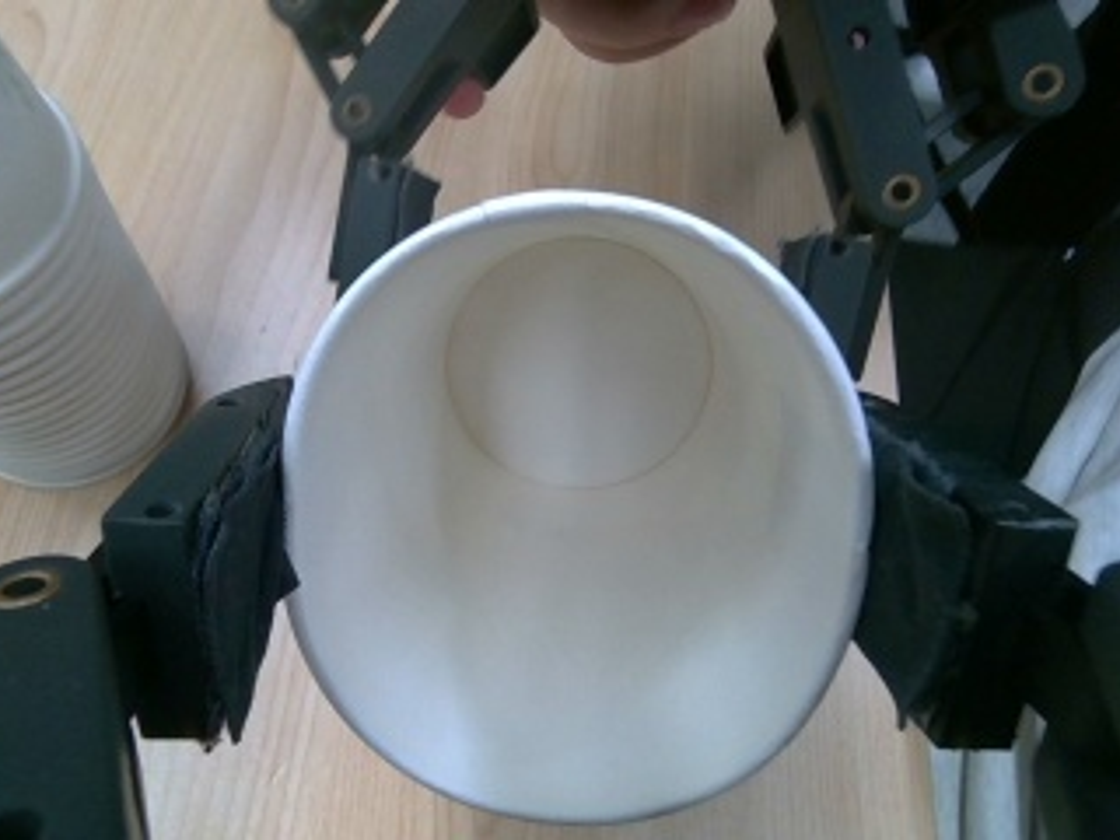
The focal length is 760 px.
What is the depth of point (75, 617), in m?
0.06
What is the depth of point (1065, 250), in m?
0.31
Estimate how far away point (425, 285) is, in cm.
9.9
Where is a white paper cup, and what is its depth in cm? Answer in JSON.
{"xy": [582, 481], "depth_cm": 16.1}
